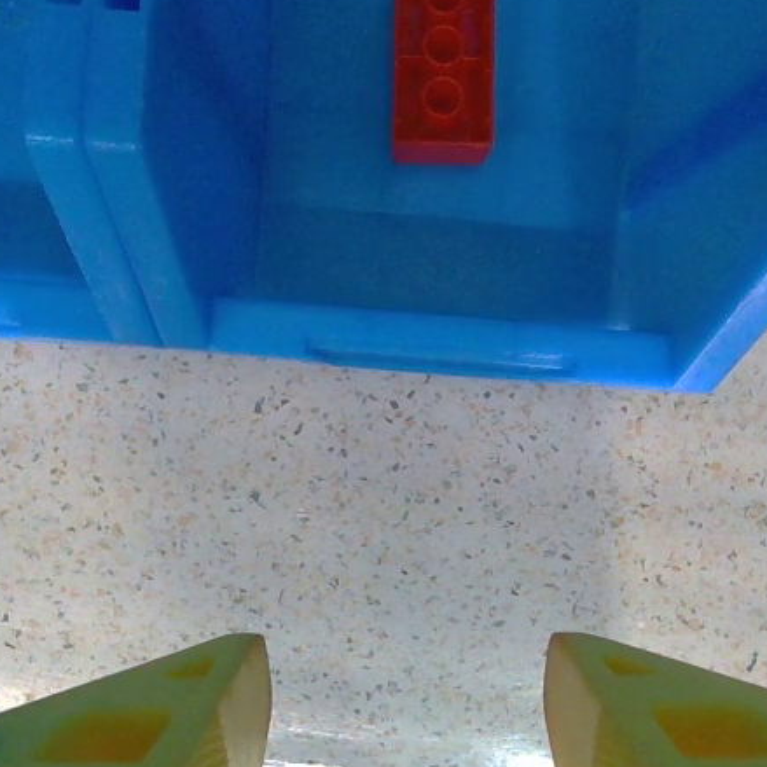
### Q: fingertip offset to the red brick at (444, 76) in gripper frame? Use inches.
right by 0.5, up by 2.9 and forward by 6.7

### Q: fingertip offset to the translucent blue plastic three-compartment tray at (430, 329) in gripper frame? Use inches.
right by 0.3, up by 0.4 and forward by 4.3

